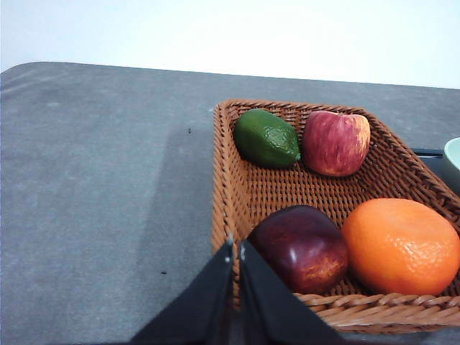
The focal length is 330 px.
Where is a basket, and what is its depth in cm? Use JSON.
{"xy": [226, 209], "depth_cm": 22.3}
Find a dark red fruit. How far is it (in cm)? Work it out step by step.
Pixel: (302, 248)
Edges: (274, 213), (336, 284)
Apparent span = √((336 − 274)² + (284 − 213)²) = 94 px
Actual span ≈ 5.8 cm
Distance from the camera = focal length × actual span / apparent span = 330 × 5.8 / 94 = 20.4 cm
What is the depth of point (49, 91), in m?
0.54
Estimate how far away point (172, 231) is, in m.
0.29
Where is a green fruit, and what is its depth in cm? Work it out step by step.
Pixel: (267, 138)
Edges: (235, 124), (299, 156)
Apparent span = √((299 − 235)² + (156 − 124)²) = 72 px
Actual span ≈ 8.0 cm
Distance from the camera = focal length × actual span / apparent span = 330 × 8.0 / 72 = 36.7 cm
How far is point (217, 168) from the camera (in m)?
0.27
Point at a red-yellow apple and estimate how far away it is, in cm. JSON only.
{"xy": [336, 142], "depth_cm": 33.0}
